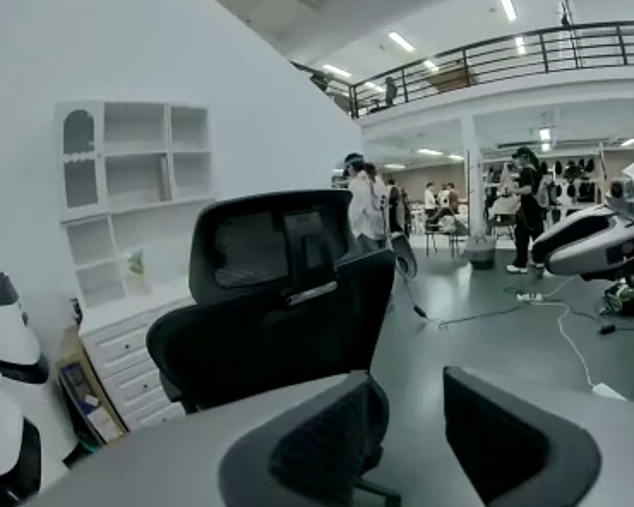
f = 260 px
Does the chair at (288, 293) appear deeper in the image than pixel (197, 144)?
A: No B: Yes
A
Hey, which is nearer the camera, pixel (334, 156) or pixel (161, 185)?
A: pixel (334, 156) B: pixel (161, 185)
B
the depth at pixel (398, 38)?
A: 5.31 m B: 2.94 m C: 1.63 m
A
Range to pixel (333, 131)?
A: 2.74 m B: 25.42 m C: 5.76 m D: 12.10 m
A
